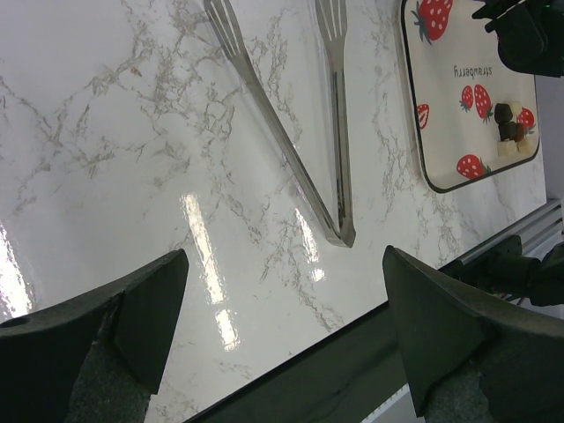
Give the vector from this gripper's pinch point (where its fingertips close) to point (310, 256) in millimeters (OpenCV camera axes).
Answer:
(27, 28, 222)

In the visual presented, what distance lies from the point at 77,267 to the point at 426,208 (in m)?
0.416

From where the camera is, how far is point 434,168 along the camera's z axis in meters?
0.478

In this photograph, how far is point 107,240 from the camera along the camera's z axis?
265 millimetres

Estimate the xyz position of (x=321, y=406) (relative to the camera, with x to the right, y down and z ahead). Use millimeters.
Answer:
(37, 213, 376)

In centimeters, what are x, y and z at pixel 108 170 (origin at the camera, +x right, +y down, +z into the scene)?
(-13.7, -3.3, 26.4)

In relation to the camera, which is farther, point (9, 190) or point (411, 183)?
point (411, 183)

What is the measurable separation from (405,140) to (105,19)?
13.95 inches

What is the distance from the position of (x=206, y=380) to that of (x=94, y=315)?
267 millimetres

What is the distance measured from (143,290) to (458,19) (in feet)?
1.917

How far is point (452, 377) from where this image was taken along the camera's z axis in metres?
0.087

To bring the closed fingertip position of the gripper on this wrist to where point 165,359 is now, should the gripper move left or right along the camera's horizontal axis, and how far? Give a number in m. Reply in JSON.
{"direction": "left", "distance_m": 0.042}

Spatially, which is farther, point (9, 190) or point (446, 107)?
point (446, 107)

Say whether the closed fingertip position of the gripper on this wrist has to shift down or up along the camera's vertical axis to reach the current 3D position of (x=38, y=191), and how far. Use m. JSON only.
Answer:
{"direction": "up", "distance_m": 0.033}

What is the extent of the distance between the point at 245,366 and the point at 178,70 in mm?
277

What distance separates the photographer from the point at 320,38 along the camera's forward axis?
1.218 feet

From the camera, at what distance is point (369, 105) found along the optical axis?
1.357 ft

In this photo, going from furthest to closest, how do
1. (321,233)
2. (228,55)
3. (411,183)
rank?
(411,183)
(321,233)
(228,55)

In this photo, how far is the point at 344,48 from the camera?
0.389 m

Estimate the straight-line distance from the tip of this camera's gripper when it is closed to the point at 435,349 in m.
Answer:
0.071

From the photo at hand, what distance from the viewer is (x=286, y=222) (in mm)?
353

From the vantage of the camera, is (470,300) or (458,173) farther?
(458,173)

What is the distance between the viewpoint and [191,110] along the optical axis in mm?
298

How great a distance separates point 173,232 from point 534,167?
685 millimetres

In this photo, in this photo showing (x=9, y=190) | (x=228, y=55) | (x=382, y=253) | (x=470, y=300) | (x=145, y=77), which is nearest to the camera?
(x=470, y=300)

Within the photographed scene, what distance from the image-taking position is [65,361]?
68 mm

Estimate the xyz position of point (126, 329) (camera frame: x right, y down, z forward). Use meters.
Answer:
(-0.044, 0.032, 0.093)
